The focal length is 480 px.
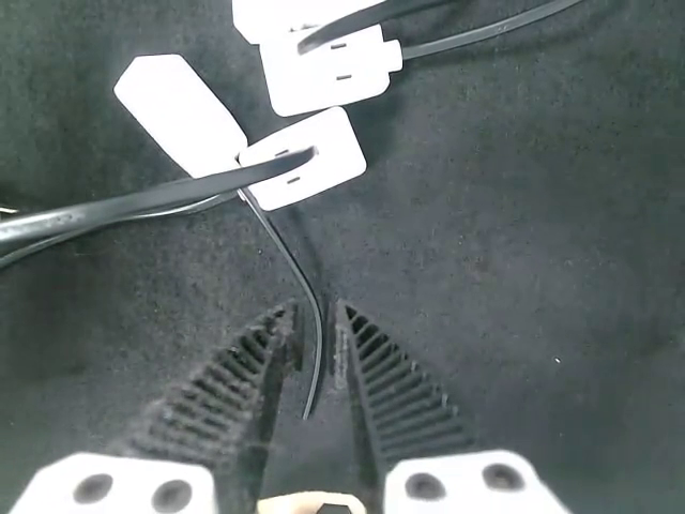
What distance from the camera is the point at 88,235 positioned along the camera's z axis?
9.05 inches

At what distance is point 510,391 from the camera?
0.24 m

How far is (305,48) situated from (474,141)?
8.4cm

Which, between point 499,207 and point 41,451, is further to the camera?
point 41,451

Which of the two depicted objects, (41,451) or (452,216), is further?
(41,451)

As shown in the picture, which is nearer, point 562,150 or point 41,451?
point 562,150

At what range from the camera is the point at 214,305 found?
0.24 meters

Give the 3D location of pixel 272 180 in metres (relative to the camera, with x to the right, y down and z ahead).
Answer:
(-0.027, -0.030, 0.208)

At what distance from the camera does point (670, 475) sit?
253mm

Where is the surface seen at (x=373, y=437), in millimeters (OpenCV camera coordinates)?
(6, 33, 86)

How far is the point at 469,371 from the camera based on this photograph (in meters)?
0.24

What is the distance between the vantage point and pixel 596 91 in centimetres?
21.4

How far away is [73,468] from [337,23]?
6.87 inches

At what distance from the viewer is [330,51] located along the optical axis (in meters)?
0.20

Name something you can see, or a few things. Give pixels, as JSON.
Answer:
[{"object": "thin black cord", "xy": [288, 258]}]

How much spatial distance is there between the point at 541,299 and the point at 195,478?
19.9cm

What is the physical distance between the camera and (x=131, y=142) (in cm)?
22.1

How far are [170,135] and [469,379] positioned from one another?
0.18 metres
